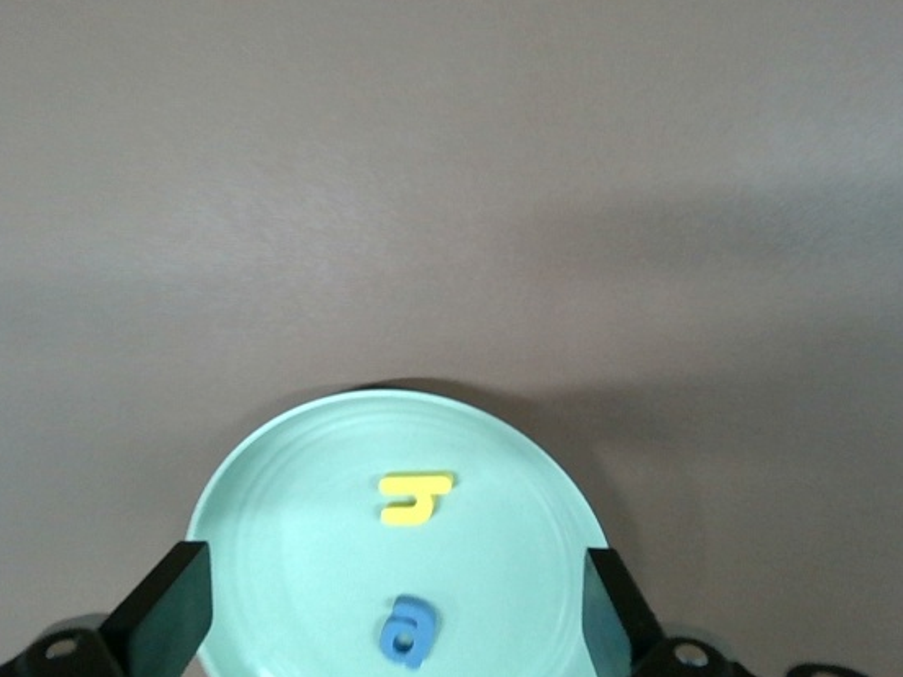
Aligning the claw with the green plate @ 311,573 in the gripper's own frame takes 5.3 centimetres left and 6.7 centimetres down.
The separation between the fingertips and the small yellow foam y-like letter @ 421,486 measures 12.9 centimetres.
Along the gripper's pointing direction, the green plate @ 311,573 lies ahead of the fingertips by 14.4 centimetres.
